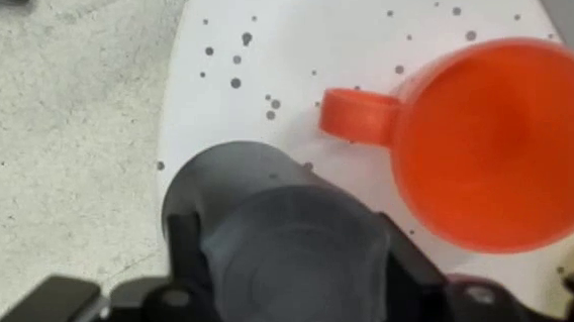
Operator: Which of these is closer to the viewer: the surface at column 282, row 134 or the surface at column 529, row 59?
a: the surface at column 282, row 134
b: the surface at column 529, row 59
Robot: b
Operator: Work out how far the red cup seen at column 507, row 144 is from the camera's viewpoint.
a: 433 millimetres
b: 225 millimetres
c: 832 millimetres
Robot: b
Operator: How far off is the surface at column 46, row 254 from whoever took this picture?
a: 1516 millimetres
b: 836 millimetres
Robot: b
